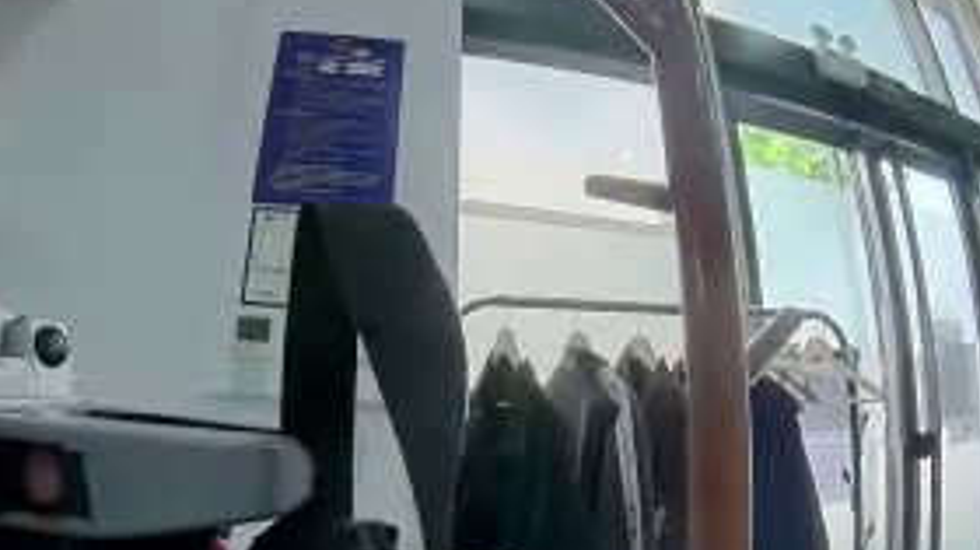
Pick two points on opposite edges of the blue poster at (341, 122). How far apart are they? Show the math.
Physical size ≈ 29.0 cm
Opposite edges: (266, 116), (396, 127)
Apparent size = √((396 - 266)² + (127 - 116)²) = 130 px
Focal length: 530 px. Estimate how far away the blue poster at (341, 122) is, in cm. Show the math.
Depth = focal length × physical size / apparent size = 530 × 29.0 / 130 = 118.2 cm
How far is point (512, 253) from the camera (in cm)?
150.8
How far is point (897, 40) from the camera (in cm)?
219.1
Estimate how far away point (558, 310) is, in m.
1.115
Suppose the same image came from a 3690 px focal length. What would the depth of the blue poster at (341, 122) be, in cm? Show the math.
Depth = focal length × physical size / apparent size = 3690 × 29.0 / 130 = 823.2 cm
